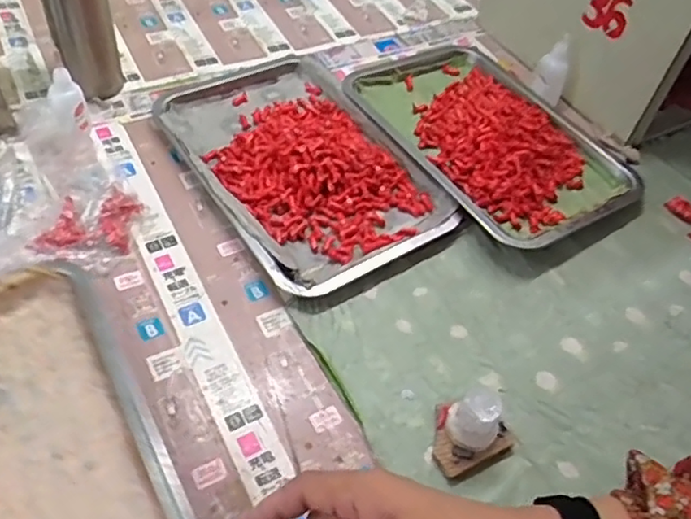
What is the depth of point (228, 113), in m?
0.614
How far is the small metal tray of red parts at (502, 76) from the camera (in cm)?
68.3
